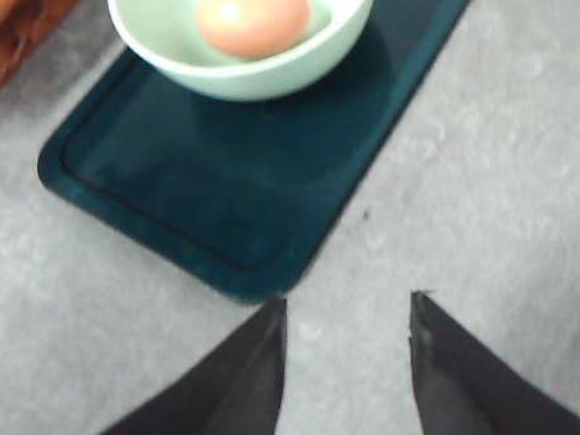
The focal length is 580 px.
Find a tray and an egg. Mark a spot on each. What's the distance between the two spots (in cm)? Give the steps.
Tray: at (234, 188), depth ≈ 29.1 cm
Egg: at (251, 15), depth ≈ 27.9 cm
Gap across the image ≈ 8.4 cm
Depth gap = 29.1 − 27.9 = 1.2 cm
Total distance = √(gap across the image² + depth gap²) = √(8.4² + 1.2²) = 8.5 cm
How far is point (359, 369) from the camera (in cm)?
24.9
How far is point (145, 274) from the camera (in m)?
0.281
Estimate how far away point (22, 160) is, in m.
0.321
